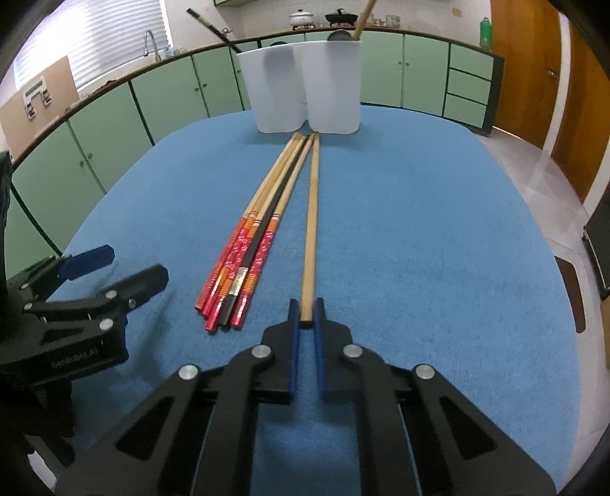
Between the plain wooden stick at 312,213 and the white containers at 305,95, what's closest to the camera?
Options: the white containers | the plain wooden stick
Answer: the plain wooden stick
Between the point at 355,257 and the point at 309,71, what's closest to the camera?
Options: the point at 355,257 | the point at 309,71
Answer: the point at 355,257
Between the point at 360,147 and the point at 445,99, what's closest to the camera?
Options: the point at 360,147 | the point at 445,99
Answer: the point at 360,147
